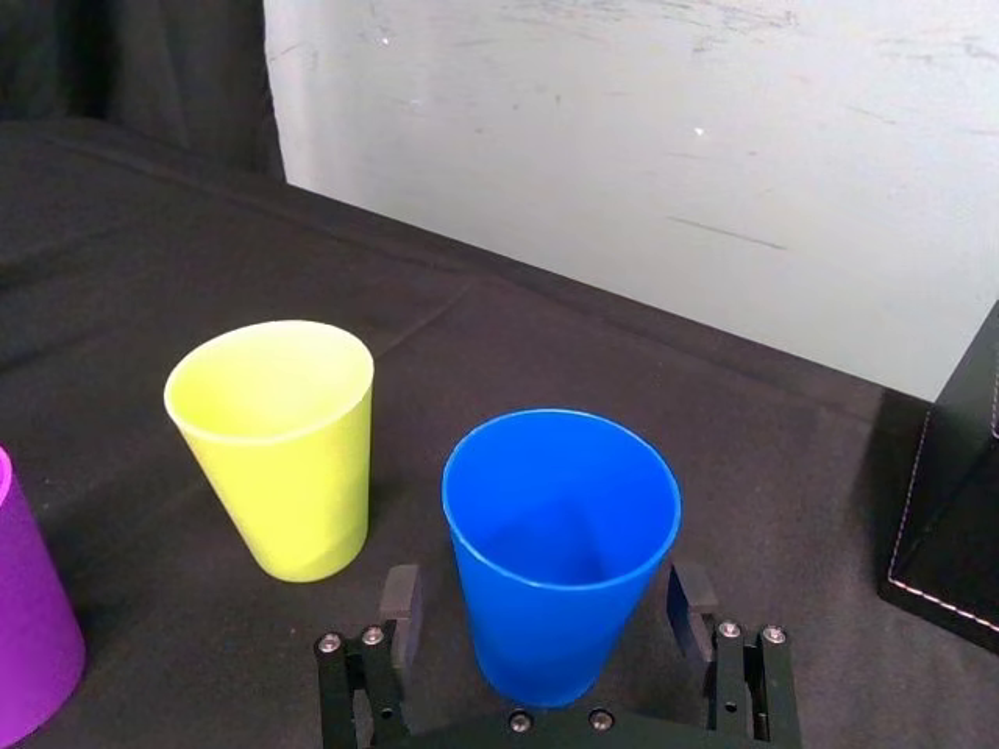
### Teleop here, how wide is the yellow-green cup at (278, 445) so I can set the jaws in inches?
2.2

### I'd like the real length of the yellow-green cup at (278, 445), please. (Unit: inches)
3.6

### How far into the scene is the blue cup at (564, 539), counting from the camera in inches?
8.3

